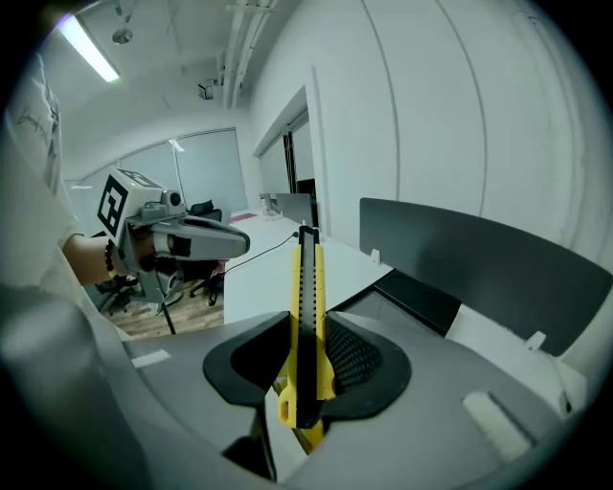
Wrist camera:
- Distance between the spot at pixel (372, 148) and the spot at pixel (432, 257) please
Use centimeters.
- The distance from the spot at pixel (372, 148) to the spot at pixel (432, 257) is 49.8 centimetres.
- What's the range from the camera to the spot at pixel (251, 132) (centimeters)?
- The z-distance from the camera to the spot at pixel (251, 132) is 236.1 centimetres.
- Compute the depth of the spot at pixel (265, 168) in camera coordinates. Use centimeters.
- The camera sees the spot at pixel (265, 168) at a depth of 239.7 centimetres.
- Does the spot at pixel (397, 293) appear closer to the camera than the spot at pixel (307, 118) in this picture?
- Yes.
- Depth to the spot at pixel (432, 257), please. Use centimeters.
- The spot at pixel (432, 257) sits 34.4 centimetres from the camera.
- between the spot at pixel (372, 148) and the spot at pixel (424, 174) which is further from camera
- Ranking the spot at pixel (372, 148) and the spot at pixel (424, 174) by depth, the farther comes out as the spot at pixel (372, 148).
